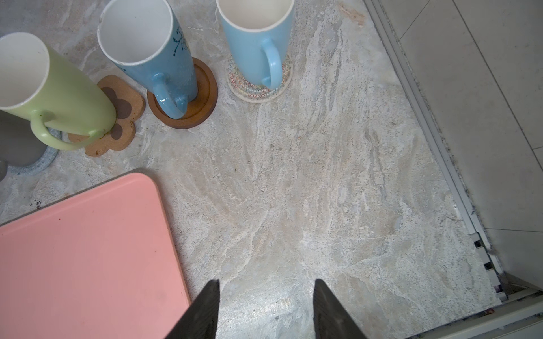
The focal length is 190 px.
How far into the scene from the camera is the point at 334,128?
11.36 inches

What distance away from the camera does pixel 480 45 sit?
0.246 m

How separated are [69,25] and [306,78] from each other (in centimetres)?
42.4

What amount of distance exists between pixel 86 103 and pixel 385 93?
16.40 inches

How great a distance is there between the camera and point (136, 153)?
29.9 centimetres

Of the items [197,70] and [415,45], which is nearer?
[197,70]

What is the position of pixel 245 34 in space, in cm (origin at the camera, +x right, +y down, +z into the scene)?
(-1.7, -14.3, 19.6)

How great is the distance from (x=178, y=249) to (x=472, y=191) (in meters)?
0.465

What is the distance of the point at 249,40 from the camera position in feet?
0.666

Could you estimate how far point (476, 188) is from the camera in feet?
0.974

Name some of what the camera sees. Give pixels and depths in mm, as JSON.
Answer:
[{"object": "beige crochet mat", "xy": [255, 91], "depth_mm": 296}, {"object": "wooden disc", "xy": [202, 96], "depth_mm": 295}, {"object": "paw coaster", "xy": [123, 117], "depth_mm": 301}]

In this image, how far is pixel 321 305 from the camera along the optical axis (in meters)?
0.077

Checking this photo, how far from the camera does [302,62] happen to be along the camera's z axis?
1.000ft

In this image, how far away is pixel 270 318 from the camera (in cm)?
25.9

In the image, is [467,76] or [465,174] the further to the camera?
[465,174]

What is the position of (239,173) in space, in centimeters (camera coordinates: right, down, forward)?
(-3.3, -1.2, 28.7)

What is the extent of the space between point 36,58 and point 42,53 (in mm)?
14
